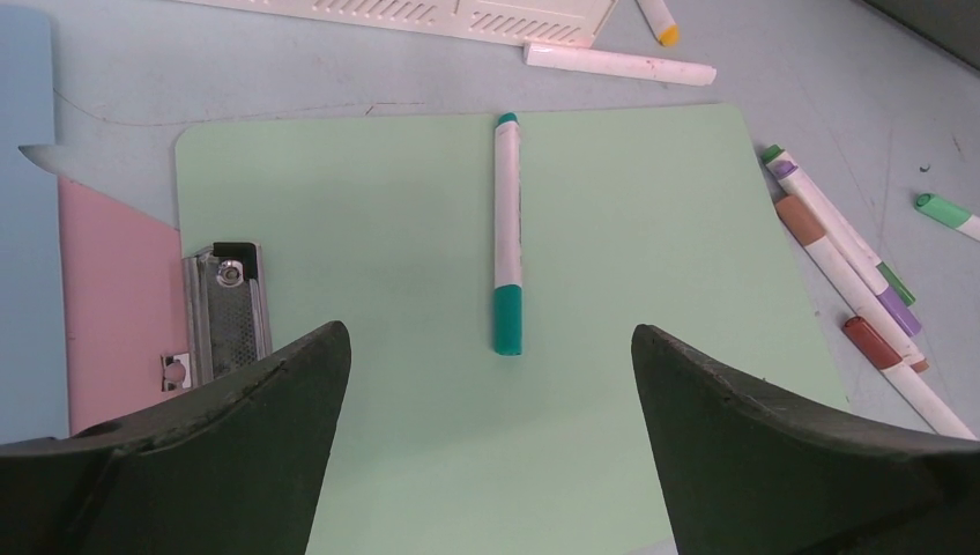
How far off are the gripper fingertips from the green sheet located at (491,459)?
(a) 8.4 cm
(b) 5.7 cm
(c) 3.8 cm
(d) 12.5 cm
a
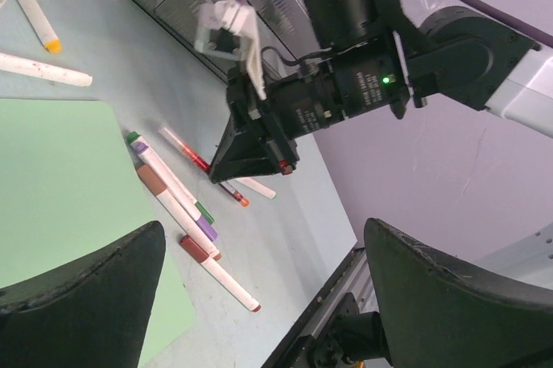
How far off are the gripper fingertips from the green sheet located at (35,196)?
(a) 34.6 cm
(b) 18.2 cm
b
